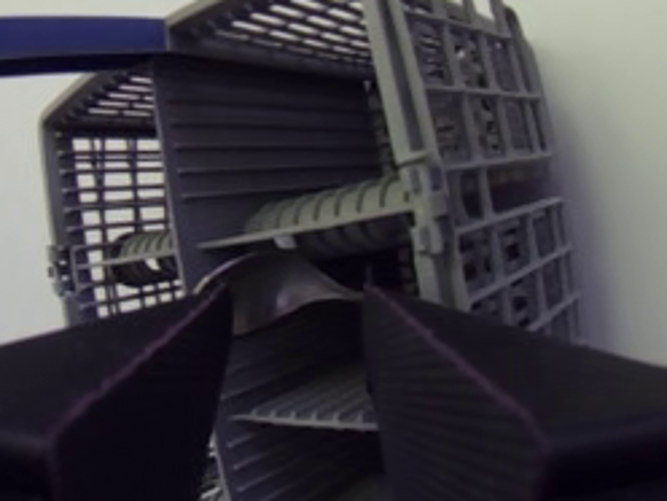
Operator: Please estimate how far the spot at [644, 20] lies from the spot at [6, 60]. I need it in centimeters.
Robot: 20 cm.
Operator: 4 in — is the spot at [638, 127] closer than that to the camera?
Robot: No.
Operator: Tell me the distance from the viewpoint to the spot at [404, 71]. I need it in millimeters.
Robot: 119 mm.
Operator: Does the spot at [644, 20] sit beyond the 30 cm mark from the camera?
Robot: No.
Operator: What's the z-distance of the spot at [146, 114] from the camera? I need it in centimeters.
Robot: 22 cm.
